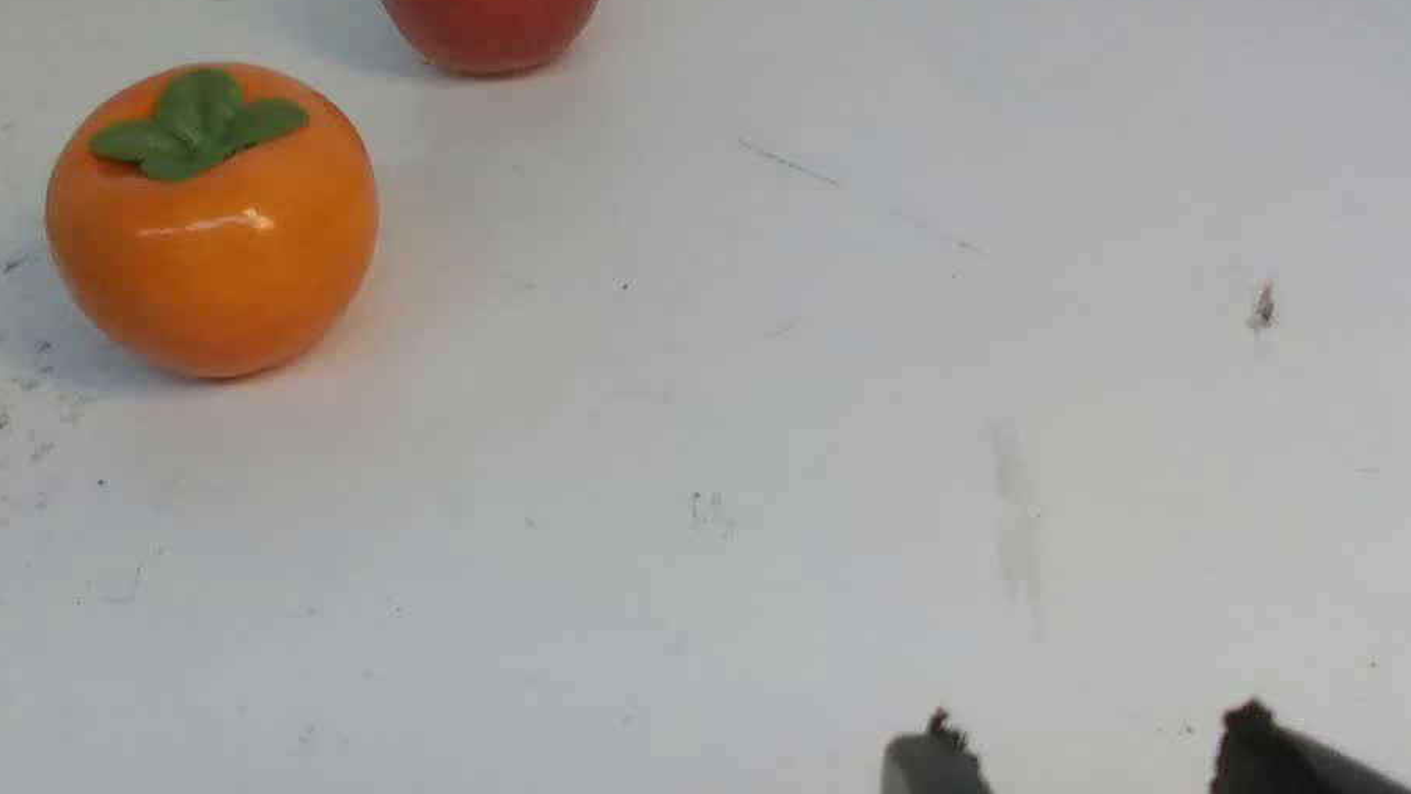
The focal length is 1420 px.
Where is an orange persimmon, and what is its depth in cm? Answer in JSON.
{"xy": [209, 189], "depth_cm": 33.7}
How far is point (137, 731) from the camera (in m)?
0.290
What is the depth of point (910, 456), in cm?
33.0
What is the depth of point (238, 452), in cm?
35.4
